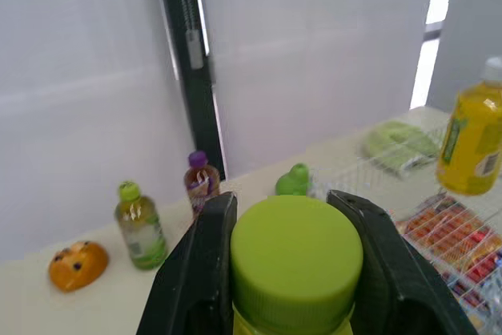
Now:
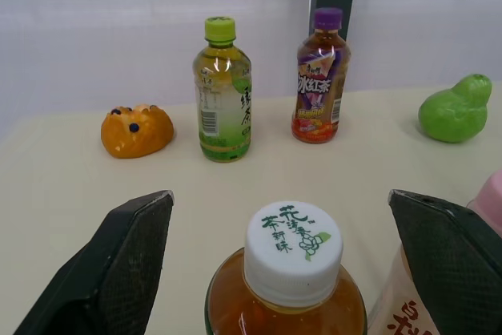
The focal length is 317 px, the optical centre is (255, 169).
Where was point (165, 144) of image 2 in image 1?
[104, 268]
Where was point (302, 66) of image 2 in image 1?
[190, 191]
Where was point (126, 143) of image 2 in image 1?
[74, 279]
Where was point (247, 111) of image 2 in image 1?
[160, 232]
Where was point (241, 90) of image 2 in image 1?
[152, 222]
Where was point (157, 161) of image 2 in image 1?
[102, 284]
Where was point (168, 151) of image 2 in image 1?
[107, 272]
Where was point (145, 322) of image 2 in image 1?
on the gripper
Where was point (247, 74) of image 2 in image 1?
[154, 210]
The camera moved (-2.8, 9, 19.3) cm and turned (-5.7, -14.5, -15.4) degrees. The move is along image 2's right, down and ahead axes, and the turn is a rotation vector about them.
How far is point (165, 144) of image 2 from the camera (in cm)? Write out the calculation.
Same point in image 1: (104, 268)
Lens distortion: small
With the camera's turn undone = (104, 268) rotated by (5.7, 14.5, 15.4) degrees = (181, 199)
Shift in y = 199 - 144 = 55 px
Pixels from centre = 199 - 169 = 30 px
Depth = (focal length · move down - pixels from centre · move ahead) / shift = (317 · 9 - 30 · 19.3) / 55 = (2853 - 579) / 55 = 2274 / 55 = 41.3 cm
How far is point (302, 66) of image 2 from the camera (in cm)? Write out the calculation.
Same point in image 1: (190, 191)
Lens distortion: small
With the camera's turn undone = (190, 191) rotated by (5.7, 14.5, 15.4) degrees = (271, 152)
Shift in y = 152 - 66 = 86 px
Pixels from centre = 152 - 169 = -17 px
Depth = (focal length · move down - pixels from centre · move ahead) / shift = (317 · 9 - (-17) · 19.3) / 86 = (2853 - (-328.1)) / 86 = 3181.1 / 86 = 37.0 cm
